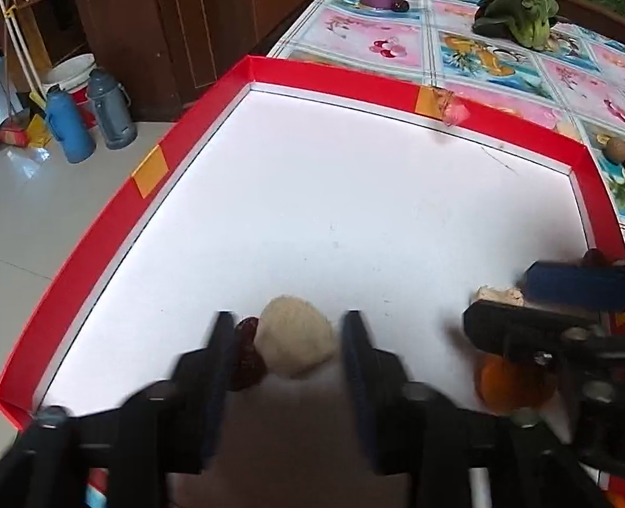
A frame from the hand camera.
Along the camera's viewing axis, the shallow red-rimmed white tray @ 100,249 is 5.8 inches out.
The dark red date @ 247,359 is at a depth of 4.9 inches.
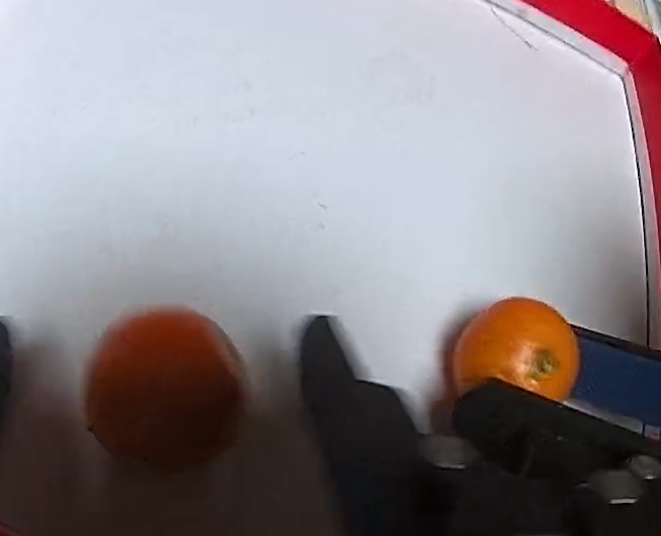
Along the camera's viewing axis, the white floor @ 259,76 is 7.3 inches out.
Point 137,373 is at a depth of 4.7 inches.
